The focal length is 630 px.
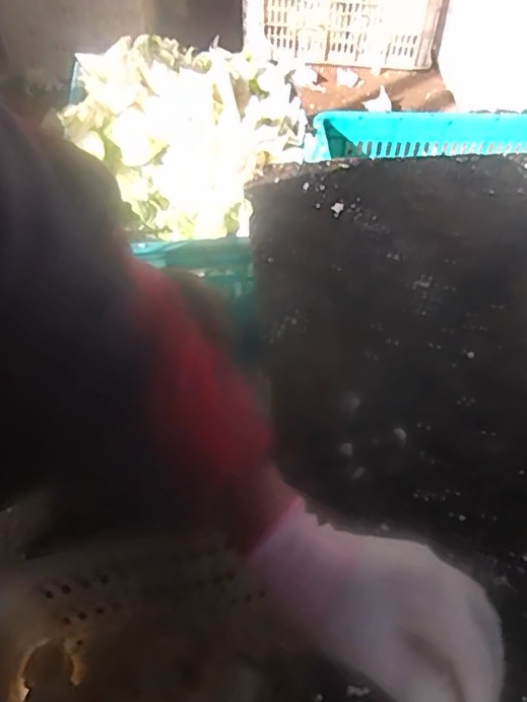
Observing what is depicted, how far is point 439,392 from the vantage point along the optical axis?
0.538 meters

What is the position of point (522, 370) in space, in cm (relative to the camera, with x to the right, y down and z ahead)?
(23.5, 1.8, 55.3)

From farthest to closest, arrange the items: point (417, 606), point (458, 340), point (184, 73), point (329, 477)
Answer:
point (184, 73) → point (458, 340) → point (329, 477) → point (417, 606)

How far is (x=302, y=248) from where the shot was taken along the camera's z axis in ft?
2.191

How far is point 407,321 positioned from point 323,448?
0.166m

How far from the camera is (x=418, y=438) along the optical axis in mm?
510

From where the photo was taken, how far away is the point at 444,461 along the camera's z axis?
0.495m

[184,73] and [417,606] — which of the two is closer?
[417,606]

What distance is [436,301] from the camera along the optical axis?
0.612m

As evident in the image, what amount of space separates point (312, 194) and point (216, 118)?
281mm

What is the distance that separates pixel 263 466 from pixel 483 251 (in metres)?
0.436

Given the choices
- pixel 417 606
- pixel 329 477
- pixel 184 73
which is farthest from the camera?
pixel 184 73

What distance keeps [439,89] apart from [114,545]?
4.997 feet

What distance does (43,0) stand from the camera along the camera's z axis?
1402 mm

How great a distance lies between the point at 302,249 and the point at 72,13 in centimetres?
110.8

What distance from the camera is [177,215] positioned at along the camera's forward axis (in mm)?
960

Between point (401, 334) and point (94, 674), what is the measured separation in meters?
0.425

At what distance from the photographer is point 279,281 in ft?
2.078

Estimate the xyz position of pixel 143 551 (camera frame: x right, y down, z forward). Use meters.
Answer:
(-0.105, 0.179, 0.577)

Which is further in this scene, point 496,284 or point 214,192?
point 214,192

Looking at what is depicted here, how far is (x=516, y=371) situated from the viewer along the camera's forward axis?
55.2 cm

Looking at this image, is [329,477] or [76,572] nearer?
[329,477]

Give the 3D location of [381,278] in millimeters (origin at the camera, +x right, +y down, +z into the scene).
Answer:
(122, -75, 637)
